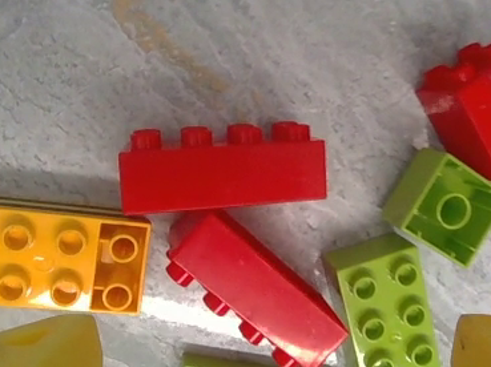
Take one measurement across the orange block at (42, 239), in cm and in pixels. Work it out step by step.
Real span ≈ 3.3 cm
Endpoints: (38, 307), (45, 202)
Span in the image = √((45 - 38)² + (307 - 202)²) = 105 px
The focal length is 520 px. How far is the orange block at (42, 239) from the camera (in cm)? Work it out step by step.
Depth = focal length · real span / span in the image = 520 · 3.3 / 105 = 16.3 cm
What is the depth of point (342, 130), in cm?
19.8
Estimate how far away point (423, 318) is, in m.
0.188
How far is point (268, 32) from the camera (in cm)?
18.9
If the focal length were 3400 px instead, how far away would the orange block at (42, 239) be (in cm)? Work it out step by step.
Depth = focal length · real span / span in the image = 3400 · 3.3 / 105 = 106.9 cm
